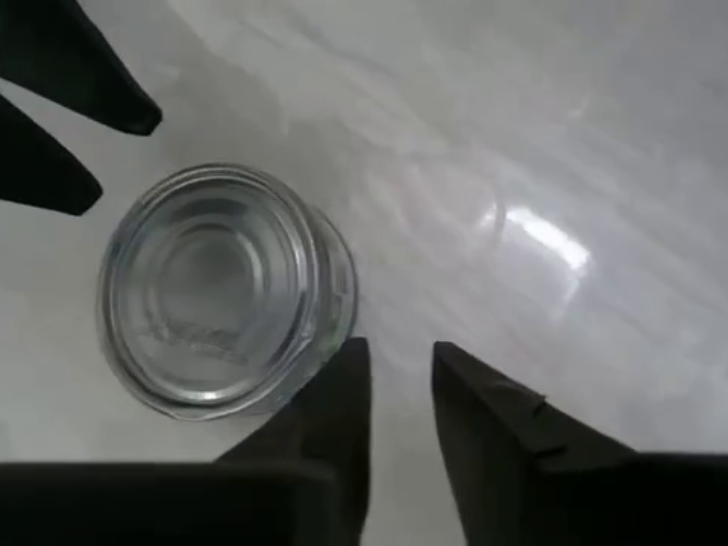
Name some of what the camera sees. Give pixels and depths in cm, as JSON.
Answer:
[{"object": "can", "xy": [220, 288], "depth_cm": 14.8}]

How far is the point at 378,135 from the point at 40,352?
0.575 ft

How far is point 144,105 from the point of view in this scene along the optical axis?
17.1cm

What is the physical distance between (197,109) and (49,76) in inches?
2.44

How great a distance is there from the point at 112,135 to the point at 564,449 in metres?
0.235

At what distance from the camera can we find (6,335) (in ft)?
0.726

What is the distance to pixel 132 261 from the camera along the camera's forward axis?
150 mm

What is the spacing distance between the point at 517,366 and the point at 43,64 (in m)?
0.187

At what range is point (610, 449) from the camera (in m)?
0.062

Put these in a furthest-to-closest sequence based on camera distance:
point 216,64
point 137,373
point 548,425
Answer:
point 216,64 > point 137,373 > point 548,425

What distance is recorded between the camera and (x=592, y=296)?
0.158 metres

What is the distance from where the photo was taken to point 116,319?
0.148 m

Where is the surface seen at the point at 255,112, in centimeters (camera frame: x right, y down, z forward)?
(-4.6, -6.8, 20.8)

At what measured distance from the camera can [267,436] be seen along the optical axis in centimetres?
6.5

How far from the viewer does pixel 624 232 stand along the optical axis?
0.523 feet

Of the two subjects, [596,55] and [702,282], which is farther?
[596,55]

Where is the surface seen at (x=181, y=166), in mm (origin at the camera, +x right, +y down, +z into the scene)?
(-80, -47, 213)

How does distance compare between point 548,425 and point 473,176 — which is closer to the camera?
point 548,425
